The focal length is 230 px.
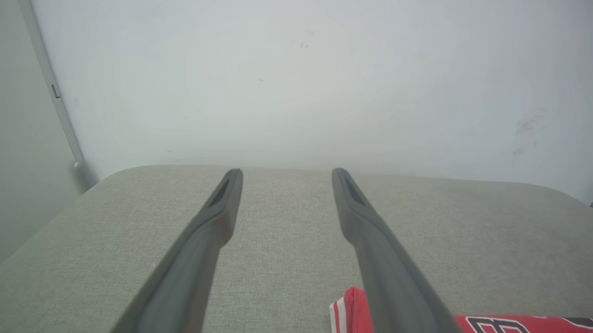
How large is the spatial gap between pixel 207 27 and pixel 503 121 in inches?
35.25

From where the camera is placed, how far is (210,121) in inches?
25.81

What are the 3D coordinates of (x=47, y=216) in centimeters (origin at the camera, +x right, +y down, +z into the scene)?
(-67.7, 16.1, 58.4)

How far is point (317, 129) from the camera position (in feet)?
2.198

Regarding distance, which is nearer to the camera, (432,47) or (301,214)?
(301,214)

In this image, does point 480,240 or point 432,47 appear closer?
point 480,240

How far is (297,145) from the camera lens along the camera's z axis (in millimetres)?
692

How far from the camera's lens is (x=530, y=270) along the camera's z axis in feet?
0.965

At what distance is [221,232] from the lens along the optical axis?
0.257ft

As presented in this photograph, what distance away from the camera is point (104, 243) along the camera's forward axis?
29.0 cm

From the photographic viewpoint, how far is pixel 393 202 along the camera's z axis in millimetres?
413

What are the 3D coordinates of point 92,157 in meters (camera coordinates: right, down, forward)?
(-0.648, -0.002, 0.706)

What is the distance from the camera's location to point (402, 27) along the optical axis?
0.557 m

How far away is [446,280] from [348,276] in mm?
124

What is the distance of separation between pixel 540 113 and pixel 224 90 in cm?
96.6

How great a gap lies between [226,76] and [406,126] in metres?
0.534

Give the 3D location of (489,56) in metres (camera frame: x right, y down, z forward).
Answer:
(0.528, -0.278, 0.595)

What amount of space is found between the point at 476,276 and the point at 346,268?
0.171 metres

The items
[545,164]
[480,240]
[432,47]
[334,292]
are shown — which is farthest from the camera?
[545,164]

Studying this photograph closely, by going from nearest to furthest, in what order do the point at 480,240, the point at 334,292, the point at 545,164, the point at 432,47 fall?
the point at 334,292 → the point at 480,240 → the point at 432,47 → the point at 545,164

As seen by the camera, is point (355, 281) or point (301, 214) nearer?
point (355, 281)

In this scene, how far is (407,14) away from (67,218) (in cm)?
79.5

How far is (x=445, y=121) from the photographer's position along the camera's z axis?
678 millimetres
